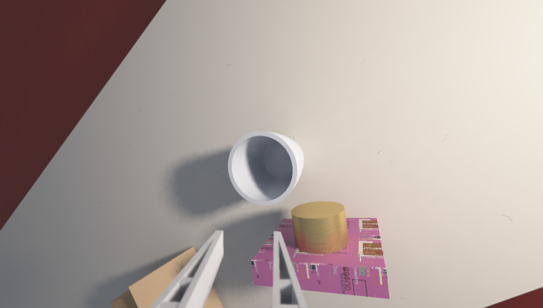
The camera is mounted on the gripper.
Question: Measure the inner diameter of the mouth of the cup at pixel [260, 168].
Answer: 6.4 cm

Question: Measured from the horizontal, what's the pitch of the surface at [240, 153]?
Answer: 86°

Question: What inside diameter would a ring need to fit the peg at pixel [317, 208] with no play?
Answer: 5.0 cm

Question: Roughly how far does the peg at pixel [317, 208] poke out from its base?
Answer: 3.2 cm

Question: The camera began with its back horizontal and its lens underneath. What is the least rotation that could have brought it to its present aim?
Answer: 21°

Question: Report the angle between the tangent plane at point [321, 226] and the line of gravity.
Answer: 75°

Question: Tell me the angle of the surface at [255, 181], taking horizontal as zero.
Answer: 83°

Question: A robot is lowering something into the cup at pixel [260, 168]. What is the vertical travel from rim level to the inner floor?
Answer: 6.5 cm

